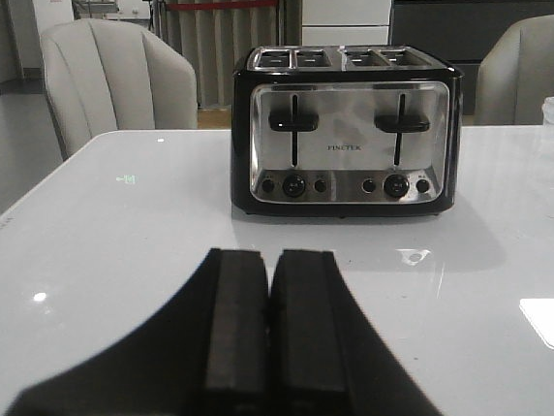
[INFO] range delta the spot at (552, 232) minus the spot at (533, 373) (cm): 18.9
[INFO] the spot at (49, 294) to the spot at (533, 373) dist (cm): 40.5
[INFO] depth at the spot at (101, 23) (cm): 147.9
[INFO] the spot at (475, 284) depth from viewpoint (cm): 45.1
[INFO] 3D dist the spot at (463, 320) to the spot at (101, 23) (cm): 145.6
